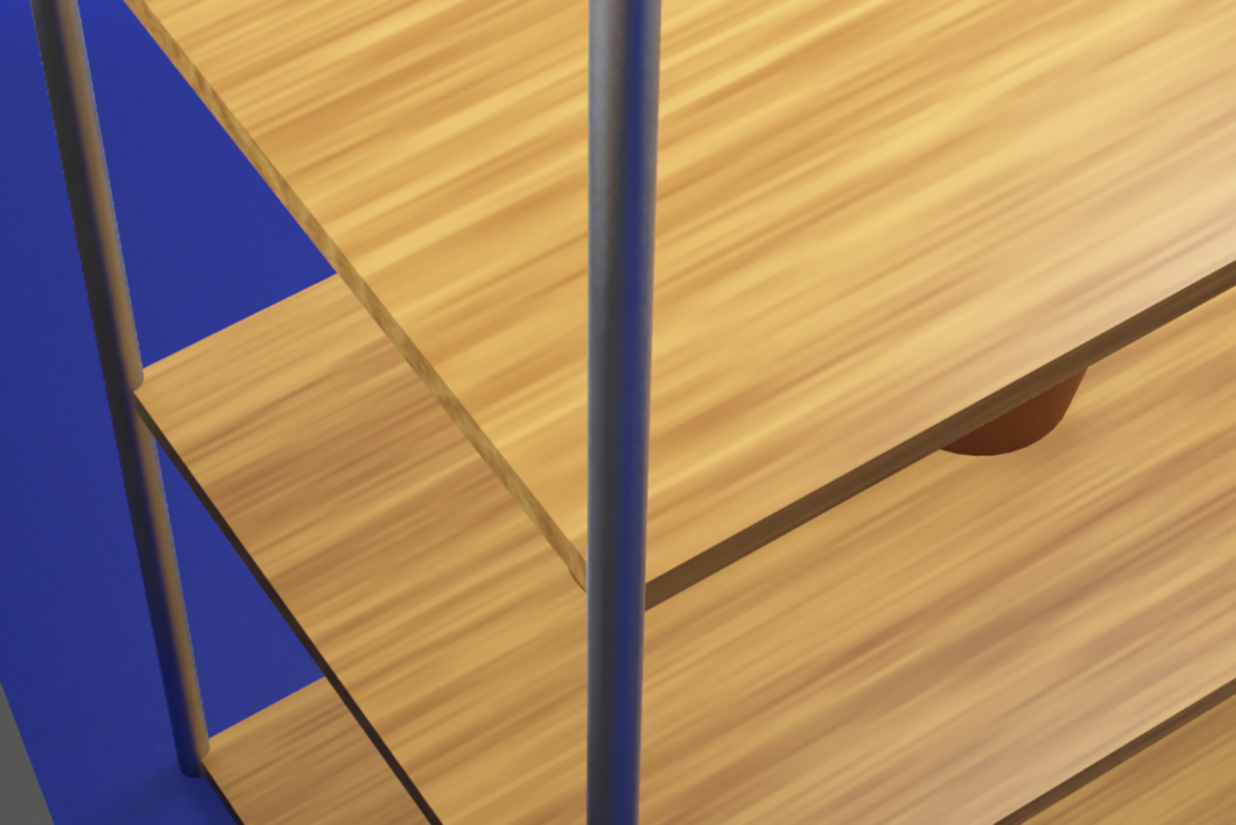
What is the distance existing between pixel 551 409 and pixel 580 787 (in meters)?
0.21

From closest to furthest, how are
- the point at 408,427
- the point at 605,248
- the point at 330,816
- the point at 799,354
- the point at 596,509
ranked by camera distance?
the point at 605,248
the point at 596,509
the point at 799,354
the point at 408,427
the point at 330,816

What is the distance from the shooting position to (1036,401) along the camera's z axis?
36.13 inches

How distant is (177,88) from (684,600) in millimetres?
494

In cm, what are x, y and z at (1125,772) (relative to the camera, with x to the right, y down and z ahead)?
(17.6, 12.5, 112.2)

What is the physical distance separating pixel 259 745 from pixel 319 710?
25 mm

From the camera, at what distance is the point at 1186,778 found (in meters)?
1.12

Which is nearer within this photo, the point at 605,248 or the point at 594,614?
the point at 605,248

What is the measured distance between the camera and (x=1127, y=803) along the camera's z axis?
43.90 inches

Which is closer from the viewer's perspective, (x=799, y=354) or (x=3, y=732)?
(x=3, y=732)

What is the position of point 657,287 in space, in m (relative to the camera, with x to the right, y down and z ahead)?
(0.009, -0.027, 0.707)

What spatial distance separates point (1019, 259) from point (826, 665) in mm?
215

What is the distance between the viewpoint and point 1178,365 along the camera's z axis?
962 mm

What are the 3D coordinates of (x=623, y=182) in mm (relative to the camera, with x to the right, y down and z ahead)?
(1, -39, 546)

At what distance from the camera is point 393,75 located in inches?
29.29

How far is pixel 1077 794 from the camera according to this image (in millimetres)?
1117

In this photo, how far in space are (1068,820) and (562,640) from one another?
279 mm

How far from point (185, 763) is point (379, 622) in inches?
9.49

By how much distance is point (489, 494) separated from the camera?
93.2 centimetres

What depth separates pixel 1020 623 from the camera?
90.7 cm

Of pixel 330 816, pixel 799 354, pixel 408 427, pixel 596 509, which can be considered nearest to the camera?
pixel 596 509

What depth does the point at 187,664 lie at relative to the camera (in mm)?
1075
